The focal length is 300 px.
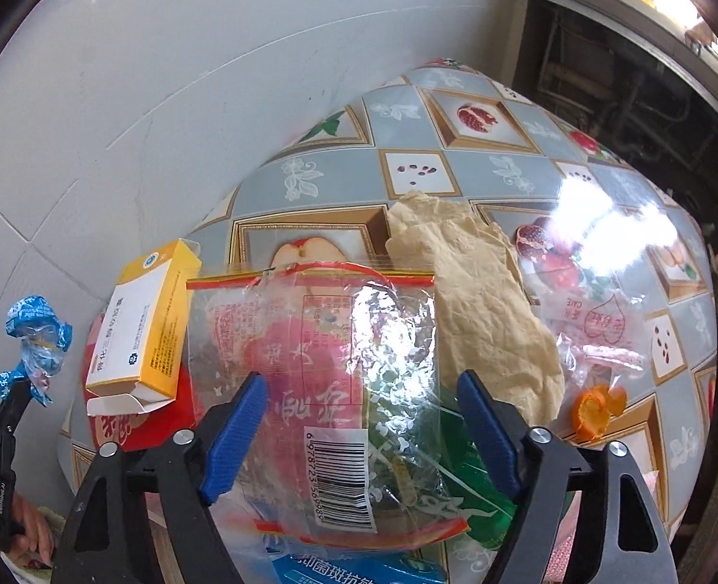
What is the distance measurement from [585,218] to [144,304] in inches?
15.00

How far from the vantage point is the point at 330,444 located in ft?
0.312

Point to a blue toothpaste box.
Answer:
[357, 581]

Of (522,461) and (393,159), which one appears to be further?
(393,159)

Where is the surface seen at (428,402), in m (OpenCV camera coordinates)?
(0.027, 0.043, 0.106)

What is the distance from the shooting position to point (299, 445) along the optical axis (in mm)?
100

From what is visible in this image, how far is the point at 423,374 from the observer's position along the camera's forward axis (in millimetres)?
112

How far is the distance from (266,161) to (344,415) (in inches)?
11.04

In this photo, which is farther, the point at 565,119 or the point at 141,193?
the point at 565,119

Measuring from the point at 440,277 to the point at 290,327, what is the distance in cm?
9.6

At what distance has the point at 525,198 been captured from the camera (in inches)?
9.43

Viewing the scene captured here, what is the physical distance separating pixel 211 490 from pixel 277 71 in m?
0.337

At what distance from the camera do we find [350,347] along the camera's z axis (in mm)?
112

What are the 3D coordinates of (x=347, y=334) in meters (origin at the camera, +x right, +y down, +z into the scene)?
(-0.005, 0.017, 0.115)

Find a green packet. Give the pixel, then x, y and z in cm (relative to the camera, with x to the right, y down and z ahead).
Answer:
(477, 490), at (4.7, 7.8, 9.0)

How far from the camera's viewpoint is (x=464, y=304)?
0.161 meters

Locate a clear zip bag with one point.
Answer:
(338, 361)

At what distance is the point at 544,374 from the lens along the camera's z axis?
0.135m

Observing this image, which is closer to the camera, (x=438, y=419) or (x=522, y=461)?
(x=522, y=461)

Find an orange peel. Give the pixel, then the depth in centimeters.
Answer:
(597, 409), 13.2 centimeters

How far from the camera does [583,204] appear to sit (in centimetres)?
23.4

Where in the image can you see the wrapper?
(34, 342)
